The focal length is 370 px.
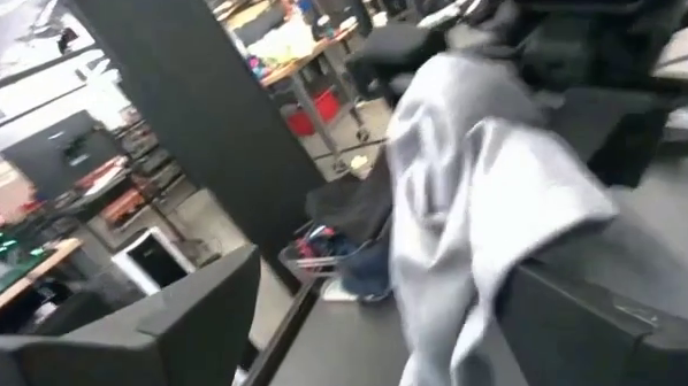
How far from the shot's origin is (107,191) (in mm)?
2908

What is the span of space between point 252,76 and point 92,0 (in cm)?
68.7

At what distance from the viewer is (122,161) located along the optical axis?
2.922 metres

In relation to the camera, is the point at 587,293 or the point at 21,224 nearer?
the point at 587,293

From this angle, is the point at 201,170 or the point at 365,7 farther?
the point at 201,170

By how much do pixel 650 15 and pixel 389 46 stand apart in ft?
0.335

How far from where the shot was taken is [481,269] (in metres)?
0.101

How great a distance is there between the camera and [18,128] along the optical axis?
4009mm

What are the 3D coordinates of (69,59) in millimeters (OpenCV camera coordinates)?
(-3347, -1634, 4461)

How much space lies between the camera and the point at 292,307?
2.070 ft

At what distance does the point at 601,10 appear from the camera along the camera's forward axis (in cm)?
14.4

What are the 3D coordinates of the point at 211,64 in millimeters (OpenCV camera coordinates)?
(-609, -587, 1695)

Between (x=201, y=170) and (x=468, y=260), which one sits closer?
(x=468, y=260)

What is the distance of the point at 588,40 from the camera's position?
0.470ft

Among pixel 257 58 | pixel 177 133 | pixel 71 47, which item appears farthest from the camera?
pixel 71 47

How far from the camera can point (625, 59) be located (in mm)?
143

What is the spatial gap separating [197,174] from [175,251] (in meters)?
0.441

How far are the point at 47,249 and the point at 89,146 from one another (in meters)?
0.805

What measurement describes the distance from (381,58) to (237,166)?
1.698 m

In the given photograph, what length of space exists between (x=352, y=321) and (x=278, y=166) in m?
1.449

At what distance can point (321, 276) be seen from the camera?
600 mm

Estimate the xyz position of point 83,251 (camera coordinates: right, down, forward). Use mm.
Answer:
(-1845, 412, 2591)

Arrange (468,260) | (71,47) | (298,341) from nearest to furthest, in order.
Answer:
(468,260), (298,341), (71,47)
